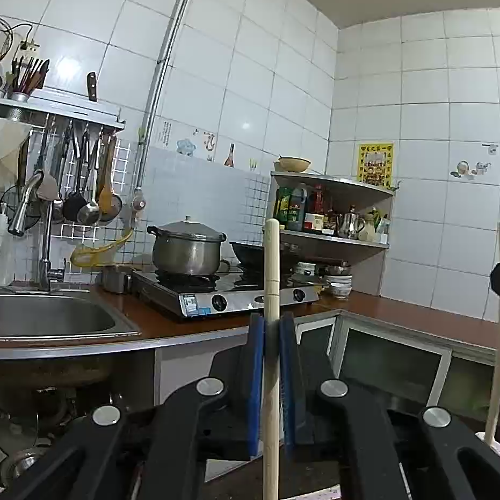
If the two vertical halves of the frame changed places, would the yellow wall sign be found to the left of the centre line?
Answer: Yes
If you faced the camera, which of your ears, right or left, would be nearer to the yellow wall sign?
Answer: Left
